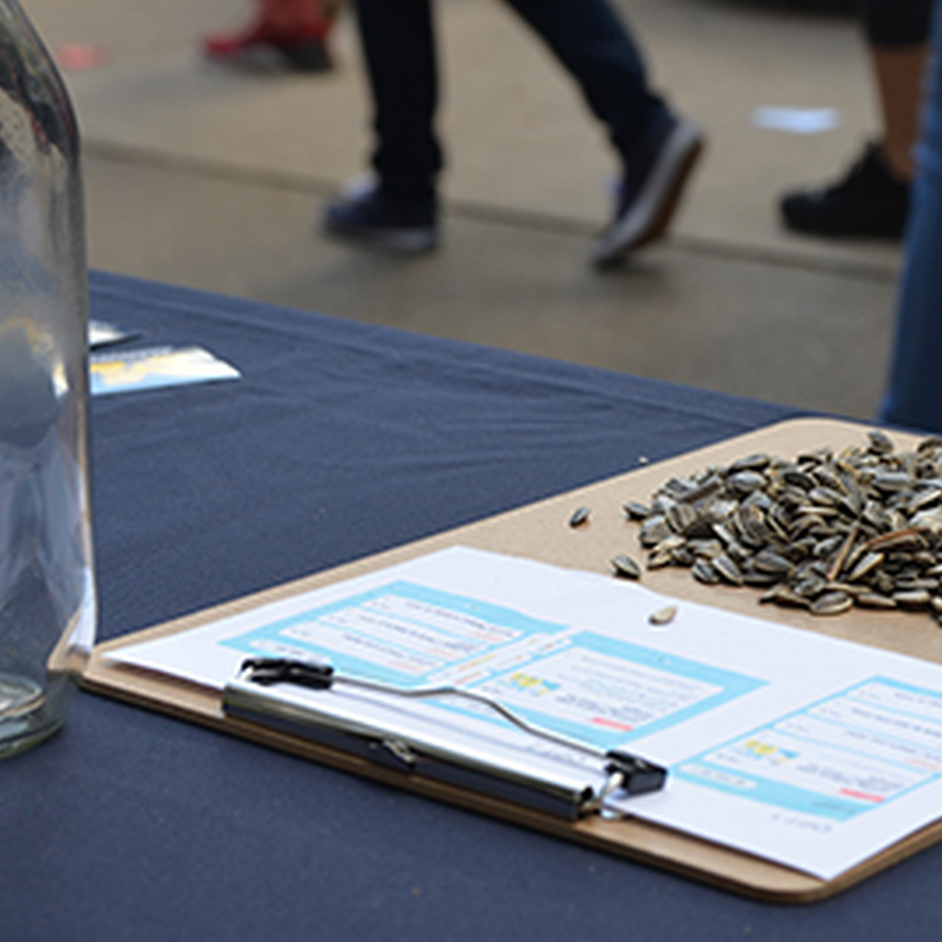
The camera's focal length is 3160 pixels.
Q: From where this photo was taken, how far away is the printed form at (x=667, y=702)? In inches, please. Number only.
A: 31.3
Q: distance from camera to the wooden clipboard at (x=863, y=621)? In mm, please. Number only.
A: 851
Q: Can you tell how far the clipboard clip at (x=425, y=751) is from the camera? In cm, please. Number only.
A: 75.4
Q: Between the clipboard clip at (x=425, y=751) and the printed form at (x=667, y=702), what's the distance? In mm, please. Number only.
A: 70
